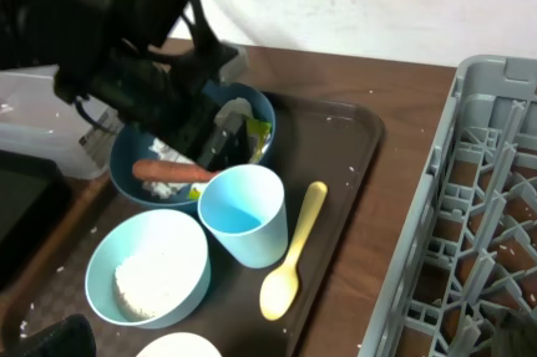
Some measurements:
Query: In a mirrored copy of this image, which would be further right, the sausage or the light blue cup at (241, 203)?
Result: The sausage.
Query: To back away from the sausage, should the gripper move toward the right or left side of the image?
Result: Right.
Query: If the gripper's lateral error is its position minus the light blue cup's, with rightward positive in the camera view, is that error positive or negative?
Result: Positive.
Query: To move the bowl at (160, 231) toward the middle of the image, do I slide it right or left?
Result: Right.
